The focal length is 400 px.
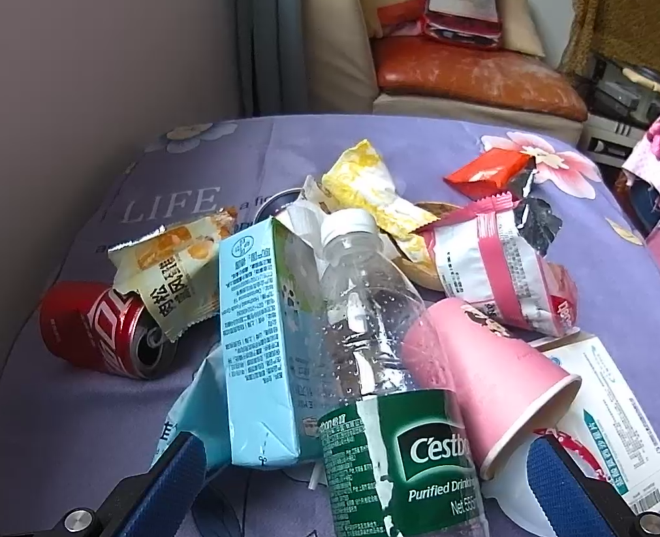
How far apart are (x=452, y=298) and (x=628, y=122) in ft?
5.139

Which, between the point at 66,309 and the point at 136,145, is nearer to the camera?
the point at 66,309

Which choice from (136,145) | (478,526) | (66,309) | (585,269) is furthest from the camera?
(136,145)

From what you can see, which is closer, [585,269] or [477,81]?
[585,269]

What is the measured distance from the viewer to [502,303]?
0.714 feet

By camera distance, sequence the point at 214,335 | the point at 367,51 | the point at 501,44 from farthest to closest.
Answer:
the point at 501,44 → the point at 367,51 → the point at 214,335

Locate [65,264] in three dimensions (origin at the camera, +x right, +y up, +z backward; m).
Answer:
(-0.255, 0.014, -0.328)

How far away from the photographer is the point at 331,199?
297mm

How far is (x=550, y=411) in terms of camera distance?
0.580ft

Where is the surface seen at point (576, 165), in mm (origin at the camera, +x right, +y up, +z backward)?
(304, 142, -427)

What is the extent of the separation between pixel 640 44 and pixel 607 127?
20.58 inches

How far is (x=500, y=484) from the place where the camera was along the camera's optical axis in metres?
0.172

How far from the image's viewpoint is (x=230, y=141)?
0.471 meters

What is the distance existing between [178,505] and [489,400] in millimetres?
139

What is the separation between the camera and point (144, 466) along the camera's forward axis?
196 millimetres

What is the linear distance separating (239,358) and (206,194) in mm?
250

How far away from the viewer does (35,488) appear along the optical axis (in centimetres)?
17.9

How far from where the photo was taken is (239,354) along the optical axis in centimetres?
18.9

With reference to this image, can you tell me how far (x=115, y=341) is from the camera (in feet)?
0.693

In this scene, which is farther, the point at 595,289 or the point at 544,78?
the point at 544,78

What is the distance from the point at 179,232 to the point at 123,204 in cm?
17.0

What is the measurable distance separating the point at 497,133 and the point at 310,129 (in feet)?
0.803

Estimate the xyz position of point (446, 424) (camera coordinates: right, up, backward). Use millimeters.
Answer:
(45, -60, -142)
